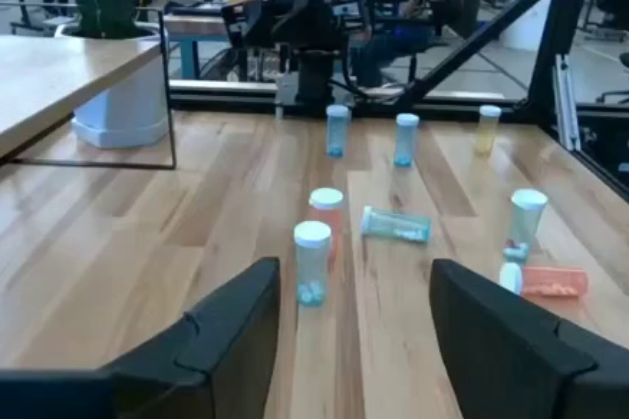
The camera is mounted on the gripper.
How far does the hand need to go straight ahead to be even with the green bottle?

Around 30.4cm

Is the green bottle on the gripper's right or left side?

Right

